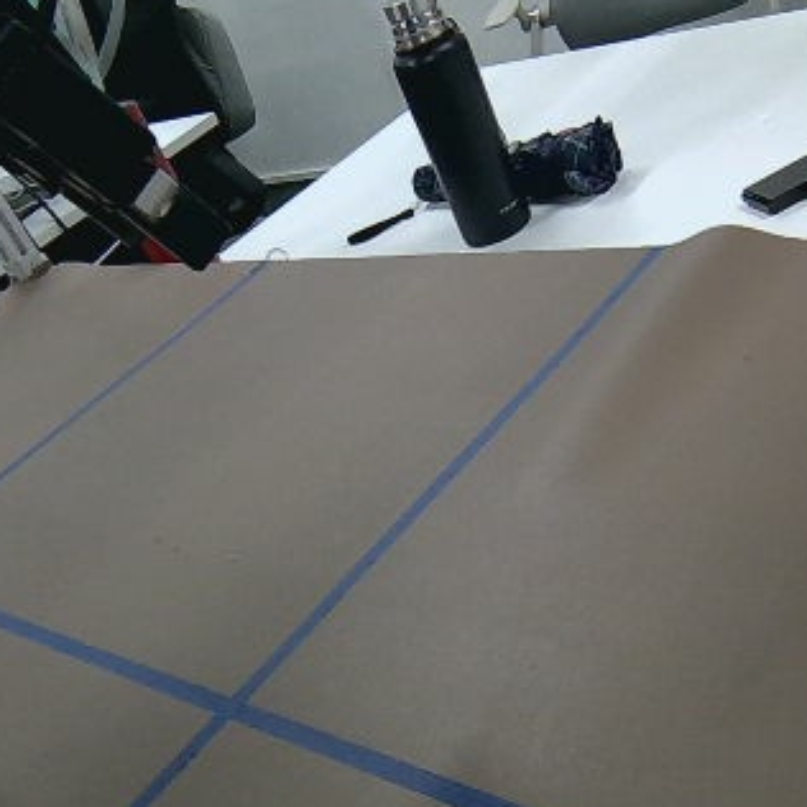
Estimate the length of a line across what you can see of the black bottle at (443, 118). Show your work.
Real span ≈ 6.4 cm
Edges: (420, 127), (487, 102)
Apparent span = √((487 − 420)² + (127 − 102)²) = 72 px
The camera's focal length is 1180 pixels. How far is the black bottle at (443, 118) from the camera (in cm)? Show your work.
Depth = focal length × real span / apparent span = 1180 × 6.4 / 72 = 104.9 cm
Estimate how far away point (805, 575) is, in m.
0.467
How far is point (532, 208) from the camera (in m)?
1.155
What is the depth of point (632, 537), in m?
0.528
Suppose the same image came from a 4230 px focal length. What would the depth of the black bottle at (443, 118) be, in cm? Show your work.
Depth = focal length × real span / apparent span = 4230 × 6.4 / 72 = 376.0 cm
